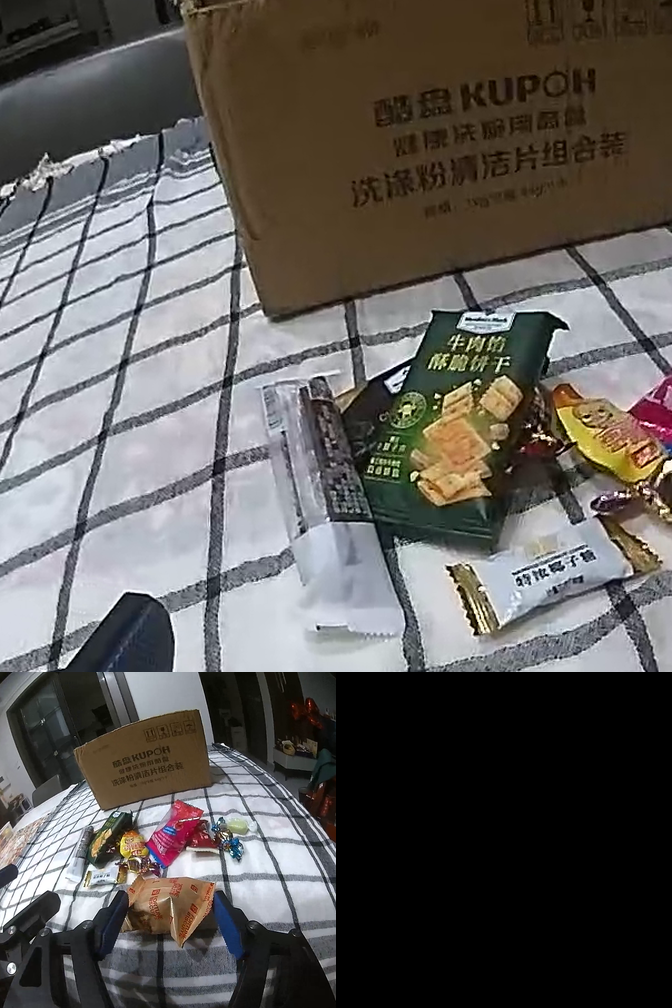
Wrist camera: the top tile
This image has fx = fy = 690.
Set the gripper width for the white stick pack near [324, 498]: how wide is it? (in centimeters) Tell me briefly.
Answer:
2.6 cm
